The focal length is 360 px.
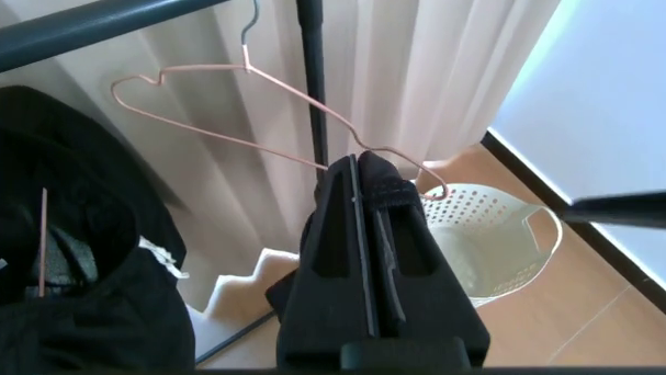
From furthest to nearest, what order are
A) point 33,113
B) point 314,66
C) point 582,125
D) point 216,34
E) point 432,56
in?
point 582,125 > point 432,56 > point 216,34 > point 33,113 > point 314,66

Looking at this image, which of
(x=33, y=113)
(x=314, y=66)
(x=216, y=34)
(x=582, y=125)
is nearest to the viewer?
(x=314, y=66)

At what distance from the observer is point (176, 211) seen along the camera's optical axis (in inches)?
30.37

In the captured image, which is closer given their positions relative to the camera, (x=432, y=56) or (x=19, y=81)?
(x=19, y=81)

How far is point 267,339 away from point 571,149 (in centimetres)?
120.8

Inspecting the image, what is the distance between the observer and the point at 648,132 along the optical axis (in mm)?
979

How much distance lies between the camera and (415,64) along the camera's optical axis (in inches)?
32.44

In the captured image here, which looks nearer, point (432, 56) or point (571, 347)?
point (432, 56)

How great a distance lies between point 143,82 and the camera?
1.673 feet

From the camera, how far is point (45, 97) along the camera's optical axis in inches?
16.90

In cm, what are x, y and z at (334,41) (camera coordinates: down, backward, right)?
(-26.6, -64.6, 0.1)

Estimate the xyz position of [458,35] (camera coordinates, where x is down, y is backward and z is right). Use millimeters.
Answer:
(-361, -843, 296)

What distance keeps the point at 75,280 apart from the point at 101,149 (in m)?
0.167

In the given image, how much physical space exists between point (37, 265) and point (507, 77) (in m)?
1.295

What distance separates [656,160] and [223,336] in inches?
55.60

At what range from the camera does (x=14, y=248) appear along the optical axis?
363 millimetres

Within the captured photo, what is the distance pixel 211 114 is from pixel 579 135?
1.145m

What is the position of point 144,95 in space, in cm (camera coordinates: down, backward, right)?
(-13.6, -52.6, -28.0)

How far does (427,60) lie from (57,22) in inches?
30.72

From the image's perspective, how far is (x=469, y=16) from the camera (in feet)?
2.663

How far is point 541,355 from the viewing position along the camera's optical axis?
1152 millimetres

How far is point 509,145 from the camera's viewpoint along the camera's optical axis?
4.696ft

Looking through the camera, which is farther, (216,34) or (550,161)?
(550,161)
